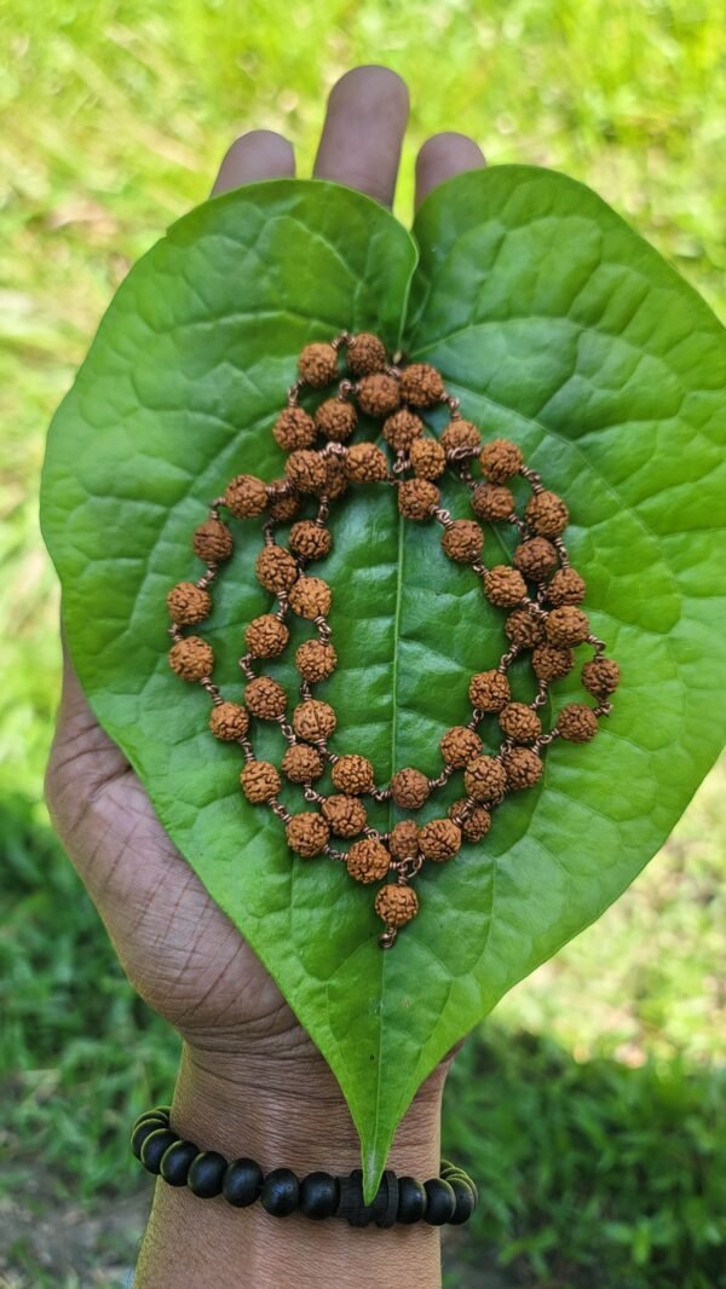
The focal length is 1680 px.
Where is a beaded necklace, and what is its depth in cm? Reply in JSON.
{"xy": [311, 600], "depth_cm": 33.0}
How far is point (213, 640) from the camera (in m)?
0.336
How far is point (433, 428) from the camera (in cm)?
34.2
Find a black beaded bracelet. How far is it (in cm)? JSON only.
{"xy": [299, 1191], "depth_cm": 33.7}
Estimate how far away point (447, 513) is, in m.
0.336
